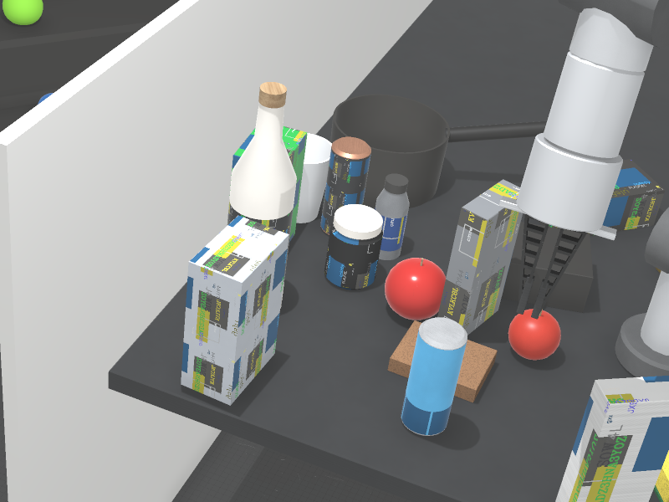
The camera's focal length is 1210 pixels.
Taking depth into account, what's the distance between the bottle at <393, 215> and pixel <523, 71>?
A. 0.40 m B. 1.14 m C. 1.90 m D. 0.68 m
D

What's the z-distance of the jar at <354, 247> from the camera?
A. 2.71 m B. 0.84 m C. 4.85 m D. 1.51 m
D

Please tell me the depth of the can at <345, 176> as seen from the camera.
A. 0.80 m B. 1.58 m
B

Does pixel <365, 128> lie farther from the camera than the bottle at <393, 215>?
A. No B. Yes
B

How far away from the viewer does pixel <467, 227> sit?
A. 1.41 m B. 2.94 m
A

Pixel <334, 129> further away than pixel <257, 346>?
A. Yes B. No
A

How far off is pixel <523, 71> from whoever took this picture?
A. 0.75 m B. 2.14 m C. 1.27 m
B

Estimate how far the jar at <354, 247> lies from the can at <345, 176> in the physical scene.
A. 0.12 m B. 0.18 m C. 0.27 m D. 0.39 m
A

